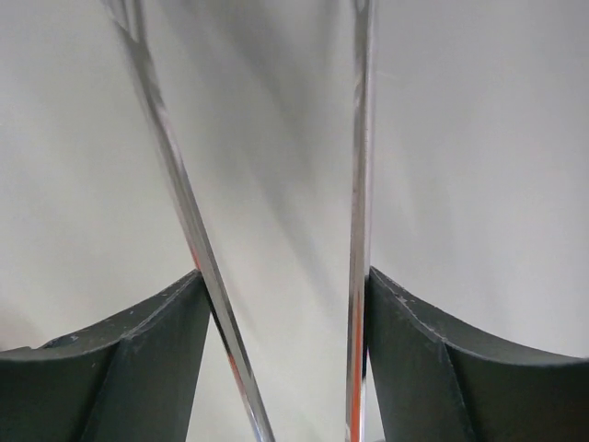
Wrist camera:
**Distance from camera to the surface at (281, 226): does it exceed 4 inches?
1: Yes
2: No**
1

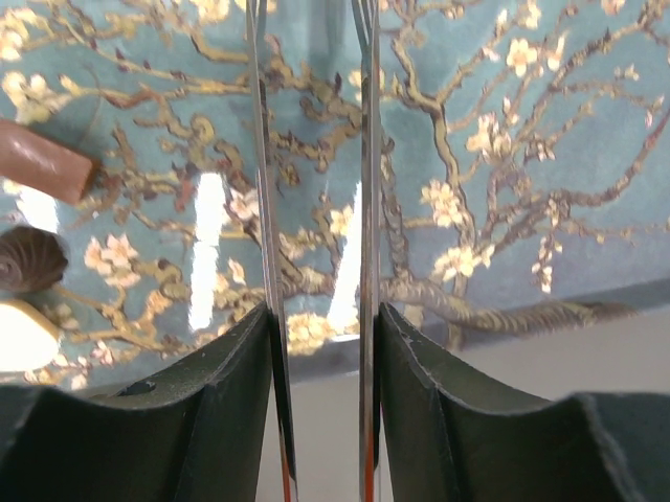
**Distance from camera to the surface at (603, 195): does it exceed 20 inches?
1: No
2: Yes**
1

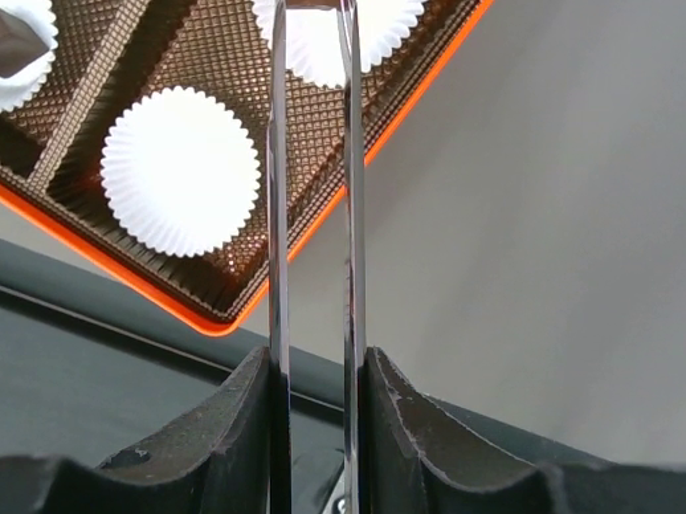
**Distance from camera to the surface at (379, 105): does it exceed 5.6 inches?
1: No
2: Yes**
2

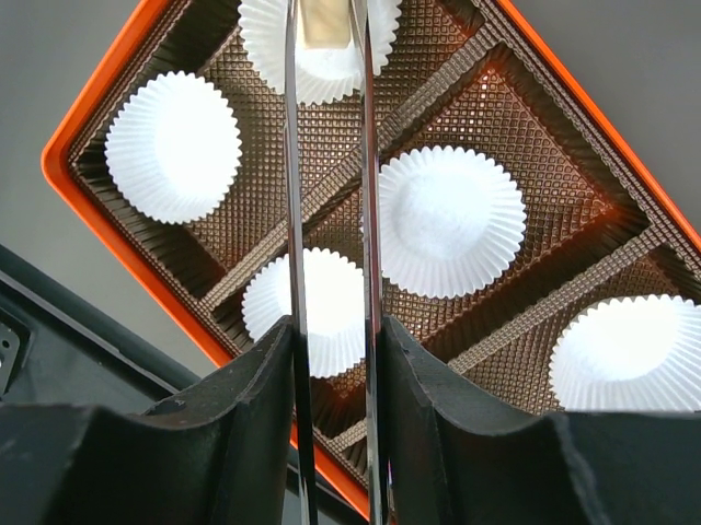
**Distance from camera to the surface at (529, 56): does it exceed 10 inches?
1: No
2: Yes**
1

